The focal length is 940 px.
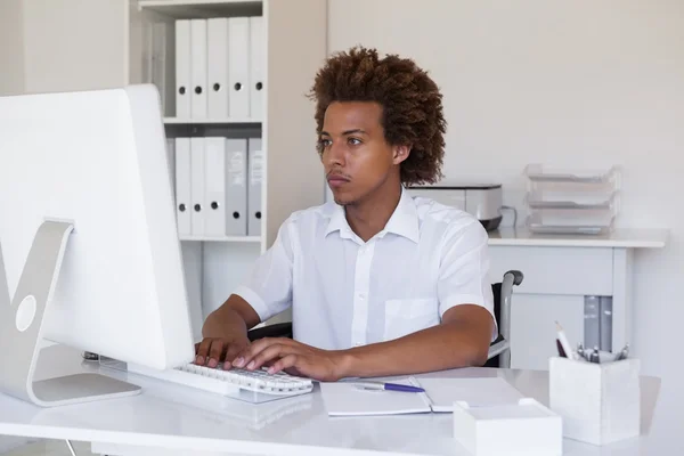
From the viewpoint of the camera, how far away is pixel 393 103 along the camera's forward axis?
2.20 m

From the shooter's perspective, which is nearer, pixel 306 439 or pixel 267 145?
pixel 306 439

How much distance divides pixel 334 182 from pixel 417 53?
152 centimetres

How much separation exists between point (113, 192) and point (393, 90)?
1040 mm

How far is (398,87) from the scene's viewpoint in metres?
2.19

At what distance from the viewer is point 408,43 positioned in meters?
3.52

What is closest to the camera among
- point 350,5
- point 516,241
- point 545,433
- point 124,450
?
point 545,433

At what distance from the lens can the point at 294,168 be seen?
3.29 meters

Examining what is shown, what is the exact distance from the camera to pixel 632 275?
10.9 feet

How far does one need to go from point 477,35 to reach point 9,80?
1.85 m

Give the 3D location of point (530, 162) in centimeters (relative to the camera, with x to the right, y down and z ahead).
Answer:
(69, -24, 342)

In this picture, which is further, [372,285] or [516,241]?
[516,241]

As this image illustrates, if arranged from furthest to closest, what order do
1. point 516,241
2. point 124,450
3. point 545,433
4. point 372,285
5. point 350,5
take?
point 350,5 → point 516,241 → point 372,285 → point 124,450 → point 545,433

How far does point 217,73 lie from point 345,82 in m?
1.12

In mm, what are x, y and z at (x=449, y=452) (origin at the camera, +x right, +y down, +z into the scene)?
(138, 288, 1206)

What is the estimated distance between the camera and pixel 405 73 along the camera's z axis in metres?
2.21

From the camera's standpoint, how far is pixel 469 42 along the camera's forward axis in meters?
3.46

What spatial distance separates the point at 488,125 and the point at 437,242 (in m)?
1.40

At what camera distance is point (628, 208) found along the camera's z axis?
10.9ft

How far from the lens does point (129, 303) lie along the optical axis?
1.31 meters

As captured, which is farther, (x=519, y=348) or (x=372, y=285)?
(x=519, y=348)

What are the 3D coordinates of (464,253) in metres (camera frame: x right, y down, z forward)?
(0.27, 0.06, 2.08)

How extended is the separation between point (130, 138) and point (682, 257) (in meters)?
2.56
